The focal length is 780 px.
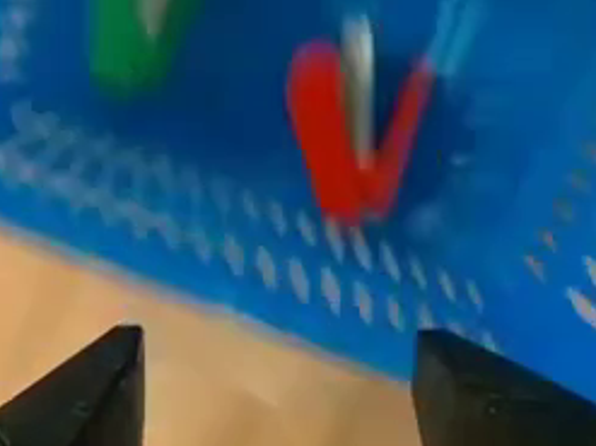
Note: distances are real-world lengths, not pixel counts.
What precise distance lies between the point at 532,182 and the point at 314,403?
8.0 cm

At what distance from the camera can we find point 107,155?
18.1 centimetres

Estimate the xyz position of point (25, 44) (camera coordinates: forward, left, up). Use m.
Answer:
(0.178, 0.064, 0.042)

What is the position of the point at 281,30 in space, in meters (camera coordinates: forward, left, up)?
(0.188, 0.005, 0.046)

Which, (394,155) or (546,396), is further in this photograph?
(394,155)

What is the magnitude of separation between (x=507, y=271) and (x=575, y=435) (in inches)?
4.65

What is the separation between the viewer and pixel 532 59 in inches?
7.41

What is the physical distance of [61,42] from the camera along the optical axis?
0.614ft

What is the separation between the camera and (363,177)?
0.179 metres

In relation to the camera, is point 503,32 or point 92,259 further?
point 503,32

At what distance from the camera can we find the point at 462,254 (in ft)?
0.648

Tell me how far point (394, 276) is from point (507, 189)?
3.7cm

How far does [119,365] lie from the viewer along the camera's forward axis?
0.090 metres

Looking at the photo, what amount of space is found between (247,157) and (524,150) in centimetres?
6.6

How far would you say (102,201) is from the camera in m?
0.161

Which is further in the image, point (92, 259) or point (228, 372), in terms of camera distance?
point (228, 372)

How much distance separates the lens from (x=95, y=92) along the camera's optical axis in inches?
7.50

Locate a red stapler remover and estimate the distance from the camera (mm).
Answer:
(353, 116), 177 mm
